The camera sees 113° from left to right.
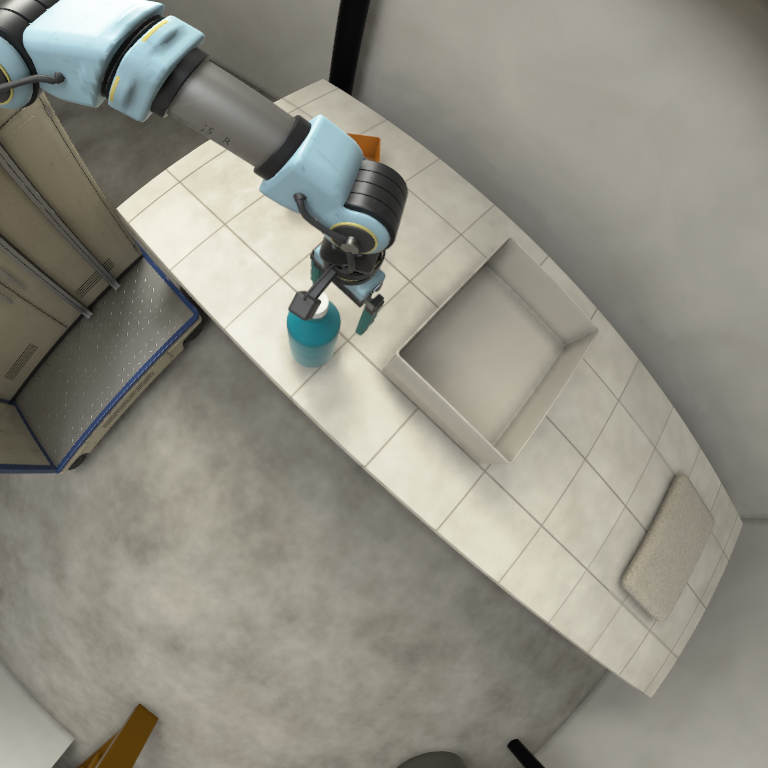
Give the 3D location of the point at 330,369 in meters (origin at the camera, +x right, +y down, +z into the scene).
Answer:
(-0.118, -0.032, 0.853)

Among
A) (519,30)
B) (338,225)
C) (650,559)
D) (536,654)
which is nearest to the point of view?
(338,225)

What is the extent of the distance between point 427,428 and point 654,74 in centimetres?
104.8

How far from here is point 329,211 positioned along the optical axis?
29.3 cm

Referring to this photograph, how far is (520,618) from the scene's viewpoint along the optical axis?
1.33 m

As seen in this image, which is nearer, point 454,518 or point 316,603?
point 454,518

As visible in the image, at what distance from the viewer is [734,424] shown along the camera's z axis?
1084 mm

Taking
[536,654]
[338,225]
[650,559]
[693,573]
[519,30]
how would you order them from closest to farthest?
1. [338,225]
2. [519,30]
3. [650,559]
4. [693,573]
5. [536,654]

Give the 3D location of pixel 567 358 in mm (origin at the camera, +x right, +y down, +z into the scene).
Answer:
(459, -64, 899)

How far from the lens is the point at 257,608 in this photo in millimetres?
1167

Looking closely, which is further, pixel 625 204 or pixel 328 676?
pixel 328 676

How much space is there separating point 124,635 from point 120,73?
1.66 m

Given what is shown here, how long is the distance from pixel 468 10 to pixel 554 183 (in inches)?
24.04

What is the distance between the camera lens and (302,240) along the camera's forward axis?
89.9cm

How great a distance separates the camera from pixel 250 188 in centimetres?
90.1

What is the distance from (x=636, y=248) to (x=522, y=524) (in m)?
0.90

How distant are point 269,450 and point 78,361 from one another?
761mm

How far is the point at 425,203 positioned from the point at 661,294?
82.7cm

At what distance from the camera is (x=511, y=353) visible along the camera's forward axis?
94.6cm

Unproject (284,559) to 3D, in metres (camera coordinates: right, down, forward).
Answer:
(-0.344, 0.607, 1.223)

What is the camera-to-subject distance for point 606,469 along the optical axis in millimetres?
948

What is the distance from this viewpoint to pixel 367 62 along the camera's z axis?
1099mm

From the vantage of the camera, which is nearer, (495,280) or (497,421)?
(497,421)
